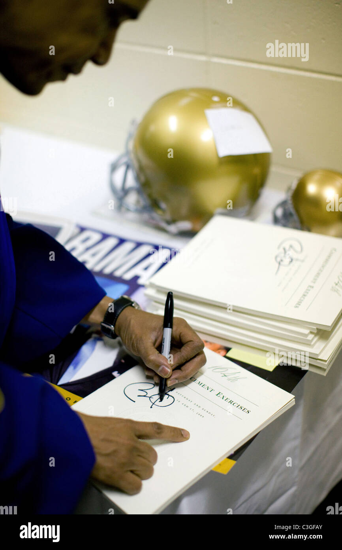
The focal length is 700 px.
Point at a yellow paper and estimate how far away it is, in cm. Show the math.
Pixel: (250, 358)
Edges: (228, 351), (275, 366)
Size in the image = √((275 - 228)² + (366 - 351)²) = 49 px
True size ≈ 6.5 cm
Distance from the camera = focal length · true size / size in the image = 700 · 6.5 / 49 = 92.9 cm
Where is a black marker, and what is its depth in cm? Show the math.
Pixel: (167, 339)
Edges: (161, 400), (170, 292)
Size in the image = √((170 - 161)² + (400 - 292)²) = 108 px
True size ≈ 13.6 cm
Distance from the camera = focal length · true size / size in the image = 700 · 13.6 / 108 = 88.1 cm
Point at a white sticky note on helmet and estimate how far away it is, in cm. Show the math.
Pixel: (236, 132)
Edges: (204, 111), (271, 152)
Size in the image = √((271 - 204)² + (152 - 111)²) = 79 px
True size ≈ 12.3 cm
Distance from the camera = focal length · true size / size in the image = 700 · 12.3 / 79 = 109.0 cm
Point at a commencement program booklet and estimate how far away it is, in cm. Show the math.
Pixel: (195, 411)
Edges: (96, 483), (275, 386)
Size in the image = √((275 - 96)² + (483 - 386)²) = 204 px
True size ≈ 24.2 cm
Distance from the camera = focal length · true size / size in the image = 700 · 24.2 / 204 = 83.0 cm
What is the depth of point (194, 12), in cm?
131.0
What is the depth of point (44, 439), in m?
0.745
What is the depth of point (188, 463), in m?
0.775
